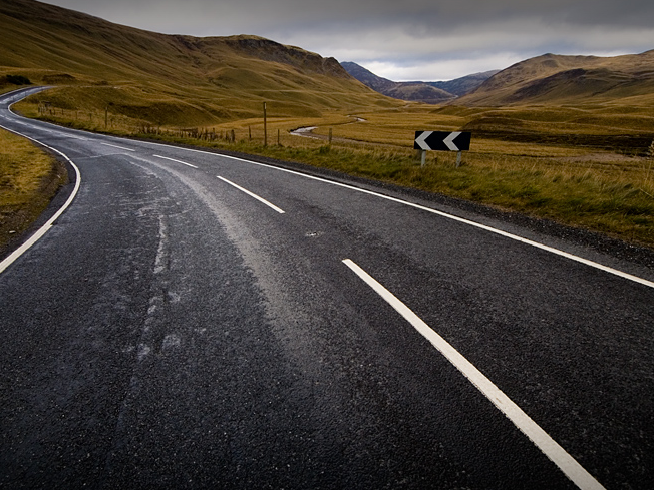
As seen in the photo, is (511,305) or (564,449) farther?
(511,305)

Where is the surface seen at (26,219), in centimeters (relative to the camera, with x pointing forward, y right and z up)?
(699, -621, 52)

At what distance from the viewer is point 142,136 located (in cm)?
2652

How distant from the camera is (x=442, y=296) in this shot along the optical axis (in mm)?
4109

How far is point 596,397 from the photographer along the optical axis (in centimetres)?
272

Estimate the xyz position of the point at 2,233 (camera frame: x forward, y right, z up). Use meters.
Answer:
(6.13, -5.91, 0.20)

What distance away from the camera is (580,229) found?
6.73 meters

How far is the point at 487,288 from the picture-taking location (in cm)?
432

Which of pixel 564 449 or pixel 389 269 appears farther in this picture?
pixel 389 269

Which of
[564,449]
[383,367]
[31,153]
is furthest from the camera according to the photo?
[31,153]

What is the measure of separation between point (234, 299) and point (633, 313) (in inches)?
162

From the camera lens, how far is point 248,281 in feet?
14.6

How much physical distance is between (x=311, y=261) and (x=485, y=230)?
3305mm

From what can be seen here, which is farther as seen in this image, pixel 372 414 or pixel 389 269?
pixel 389 269

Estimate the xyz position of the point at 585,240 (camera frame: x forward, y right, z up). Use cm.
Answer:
(609, 413, 7)

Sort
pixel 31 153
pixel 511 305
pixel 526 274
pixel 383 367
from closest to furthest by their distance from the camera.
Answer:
pixel 383 367 < pixel 511 305 < pixel 526 274 < pixel 31 153

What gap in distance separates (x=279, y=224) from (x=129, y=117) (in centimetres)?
6032

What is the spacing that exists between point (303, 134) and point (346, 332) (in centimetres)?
4864

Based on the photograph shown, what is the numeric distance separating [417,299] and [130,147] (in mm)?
21123

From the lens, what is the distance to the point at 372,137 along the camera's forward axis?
4455 cm

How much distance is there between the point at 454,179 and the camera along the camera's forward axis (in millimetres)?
10618

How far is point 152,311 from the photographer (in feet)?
12.2

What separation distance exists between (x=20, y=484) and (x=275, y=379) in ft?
5.36
